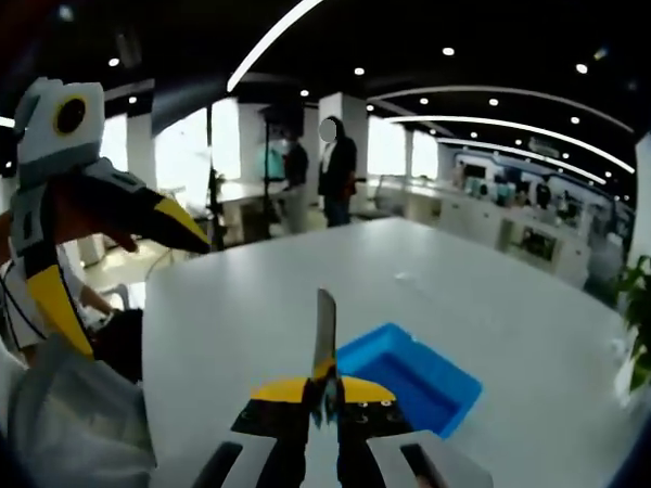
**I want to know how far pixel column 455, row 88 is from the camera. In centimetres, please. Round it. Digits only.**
241

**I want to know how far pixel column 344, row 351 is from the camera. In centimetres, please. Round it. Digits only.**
27

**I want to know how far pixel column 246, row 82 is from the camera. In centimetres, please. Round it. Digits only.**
311

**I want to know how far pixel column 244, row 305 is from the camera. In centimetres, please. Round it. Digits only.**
43

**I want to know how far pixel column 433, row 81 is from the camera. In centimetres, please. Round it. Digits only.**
250

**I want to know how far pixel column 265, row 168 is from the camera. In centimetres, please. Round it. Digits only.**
182

